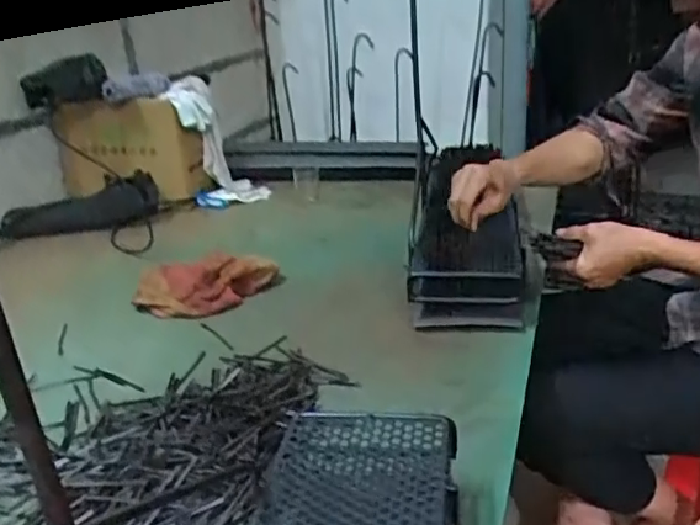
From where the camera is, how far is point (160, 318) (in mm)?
1068

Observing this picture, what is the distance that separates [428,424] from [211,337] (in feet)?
1.530

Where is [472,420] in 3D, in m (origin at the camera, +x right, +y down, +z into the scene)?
(0.133, 0.172, 0.753)

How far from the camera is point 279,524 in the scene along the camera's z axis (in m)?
0.600

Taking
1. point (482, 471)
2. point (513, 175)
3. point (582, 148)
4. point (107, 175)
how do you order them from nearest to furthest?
point (482, 471)
point (513, 175)
point (582, 148)
point (107, 175)

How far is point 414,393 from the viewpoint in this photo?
2.623 ft

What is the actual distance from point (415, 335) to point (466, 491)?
0.348 m

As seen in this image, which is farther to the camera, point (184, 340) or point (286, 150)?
point (286, 150)

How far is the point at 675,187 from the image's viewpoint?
235.4cm

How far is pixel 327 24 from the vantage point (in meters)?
2.390

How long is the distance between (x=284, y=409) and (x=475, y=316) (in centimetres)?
30.7

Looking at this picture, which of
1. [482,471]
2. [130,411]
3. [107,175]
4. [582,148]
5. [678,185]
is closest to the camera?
[482,471]

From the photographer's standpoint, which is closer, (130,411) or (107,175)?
(130,411)

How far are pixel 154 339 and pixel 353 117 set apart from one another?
1.771 metres

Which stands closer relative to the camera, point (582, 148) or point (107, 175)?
point (582, 148)

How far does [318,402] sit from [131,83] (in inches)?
40.50

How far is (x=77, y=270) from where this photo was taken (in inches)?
51.76

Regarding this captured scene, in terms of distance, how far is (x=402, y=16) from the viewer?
1884 mm

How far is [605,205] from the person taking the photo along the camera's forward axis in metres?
2.262

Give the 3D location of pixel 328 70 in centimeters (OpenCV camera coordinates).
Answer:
(-7.9, -70.6, 254.7)

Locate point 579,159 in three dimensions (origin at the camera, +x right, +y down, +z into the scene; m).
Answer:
(0.347, -0.155, 1.044)

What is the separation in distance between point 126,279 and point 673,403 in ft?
2.962

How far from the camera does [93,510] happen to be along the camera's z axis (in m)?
0.638
